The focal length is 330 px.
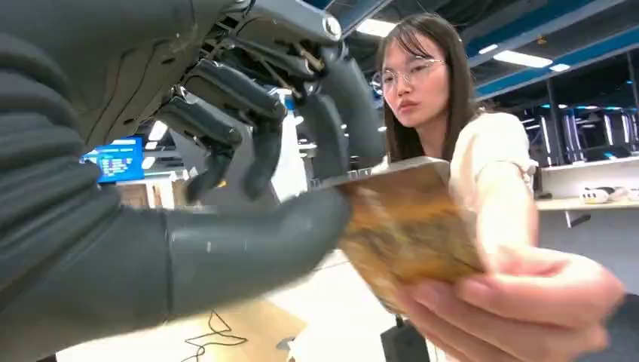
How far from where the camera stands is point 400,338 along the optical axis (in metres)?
0.35
